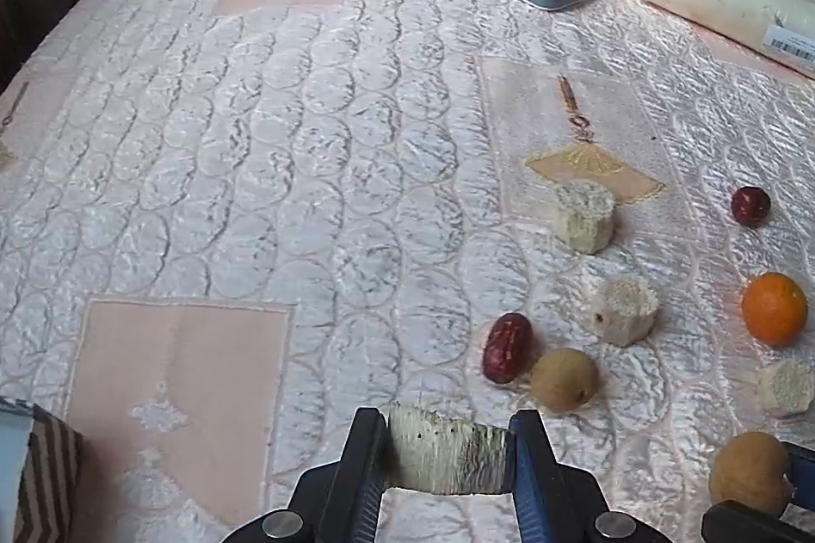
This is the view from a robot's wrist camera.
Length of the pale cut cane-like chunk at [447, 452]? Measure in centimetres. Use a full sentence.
The real-world length of the pale cut cane-like chunk at [447, 452] comes to approximately 2.5 cm.
